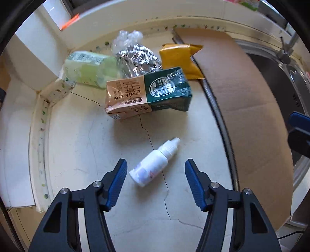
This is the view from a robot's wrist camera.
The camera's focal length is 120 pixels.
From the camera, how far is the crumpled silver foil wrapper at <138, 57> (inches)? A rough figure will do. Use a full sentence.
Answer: The crumpled silver foil wrapper at <138, 57> appears at a camera distance of 6 inches.
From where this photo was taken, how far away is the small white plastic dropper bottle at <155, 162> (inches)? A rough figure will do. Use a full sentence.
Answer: Seen from the camera, the small white plastic dropper bottle at <155, 162> lies at a depth of 5 inches.
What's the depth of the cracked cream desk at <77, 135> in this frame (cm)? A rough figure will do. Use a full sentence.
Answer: The cracked cream desk at <77, 135> lies at roughly 18 centimetres from the camera.
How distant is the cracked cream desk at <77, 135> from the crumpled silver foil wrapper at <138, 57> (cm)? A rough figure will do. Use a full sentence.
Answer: The distance from the crumpled silver foil wrapper at <138, 57> to the cracked cream desk at <77, 135> is 16 centimetres.
